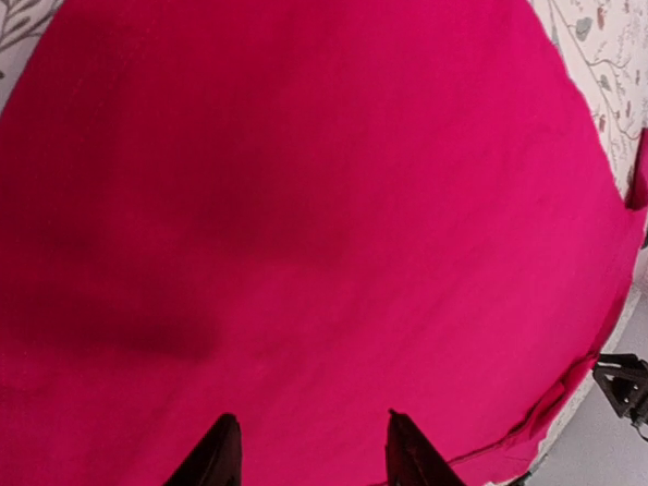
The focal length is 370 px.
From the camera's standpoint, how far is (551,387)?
0.358 meters

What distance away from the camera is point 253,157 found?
95 millimetres

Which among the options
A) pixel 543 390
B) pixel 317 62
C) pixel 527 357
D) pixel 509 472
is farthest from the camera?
pixel 509 472

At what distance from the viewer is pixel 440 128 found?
12.4 cm

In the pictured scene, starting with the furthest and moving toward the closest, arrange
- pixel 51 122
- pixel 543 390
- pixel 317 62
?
1. pixel 543 390
2. pixel 317 62
3. pixel 51 122

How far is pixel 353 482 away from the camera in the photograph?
0.193 metres

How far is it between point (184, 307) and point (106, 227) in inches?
1.28

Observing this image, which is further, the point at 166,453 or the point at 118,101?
the point at 166,453

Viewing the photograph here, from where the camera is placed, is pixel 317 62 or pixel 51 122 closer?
pixel 51 122

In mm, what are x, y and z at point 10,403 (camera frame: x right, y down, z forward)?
(-96, 50, 78)

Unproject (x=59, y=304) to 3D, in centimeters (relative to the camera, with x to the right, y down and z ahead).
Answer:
(-6.9, 1.6, 8.0)

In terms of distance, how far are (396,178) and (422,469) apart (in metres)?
0.089

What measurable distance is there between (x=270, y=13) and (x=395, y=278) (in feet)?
0.330

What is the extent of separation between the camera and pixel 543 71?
0.146 metres

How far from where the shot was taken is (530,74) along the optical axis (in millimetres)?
142

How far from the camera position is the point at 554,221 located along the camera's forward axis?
20.0 cm

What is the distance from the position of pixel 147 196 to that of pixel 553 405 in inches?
19.63

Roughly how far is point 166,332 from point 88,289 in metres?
0.026

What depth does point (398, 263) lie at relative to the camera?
13.7cm

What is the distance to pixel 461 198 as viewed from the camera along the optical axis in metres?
0.143

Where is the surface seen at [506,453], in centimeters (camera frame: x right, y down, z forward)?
(22.3, 25.5, 36.4)

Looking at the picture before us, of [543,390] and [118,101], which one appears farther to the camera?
[543,390]

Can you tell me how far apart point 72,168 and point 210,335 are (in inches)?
2.47
